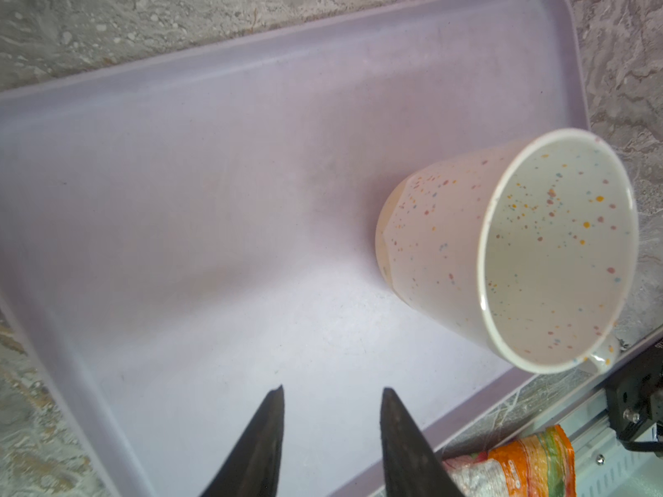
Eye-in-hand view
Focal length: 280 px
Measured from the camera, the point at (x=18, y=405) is 138 mm away.
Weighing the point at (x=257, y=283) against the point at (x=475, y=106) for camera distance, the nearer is the point at (x=257, y=283).
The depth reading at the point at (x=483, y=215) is 94 mm.
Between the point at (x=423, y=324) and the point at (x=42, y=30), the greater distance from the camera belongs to the point at (x=423, y=324).
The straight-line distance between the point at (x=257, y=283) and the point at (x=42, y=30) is 150 mm.
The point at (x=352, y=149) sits 175 mm from the camera.
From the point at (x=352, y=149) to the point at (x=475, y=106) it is 101 mm.
